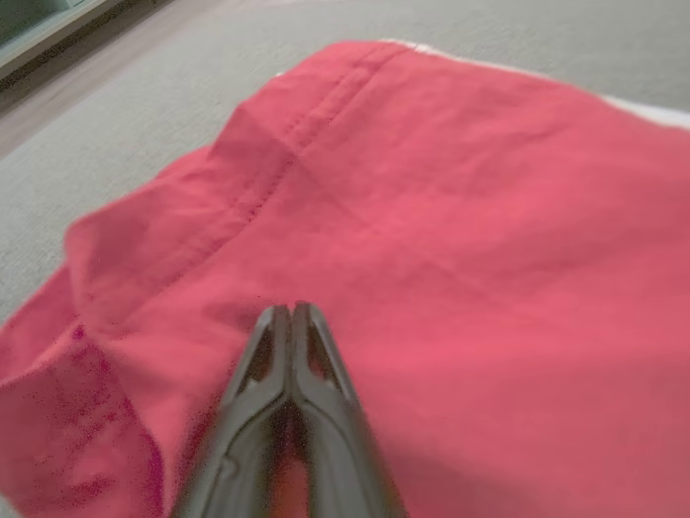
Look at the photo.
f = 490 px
Operator: How far away from the viewer does the spot at pixel x=153, y=361 sit?
Robot: approx. 0.090 meters
Operator: When you look at this picture and think about how far things are from the camera, which would you say is nearer, the spot at pixel x=229, y=84 or the spot at pixel x=14, y=355?
Robot: the spot at pixel x=14, y=355
Operator: Need depth of the spot at pixel x=151, y=341 from the camera.
Robot: approx. 0.093 meters
Operator: How much distance lies between the spot at pixel x=153, y=361 and the spot at pixel x=260, y=239, point to point?
Robot: approx. 0.037 meters
Operator: How far is the spot at pixel x=6, y=81 from where the picture was taken?
Robot: approx. 1.823 meters
Operator: Please give distance of the spot at pixel x=14, y=355 from the spot at pixel x=6, y=81.
Robot: approx. 2.271 meters
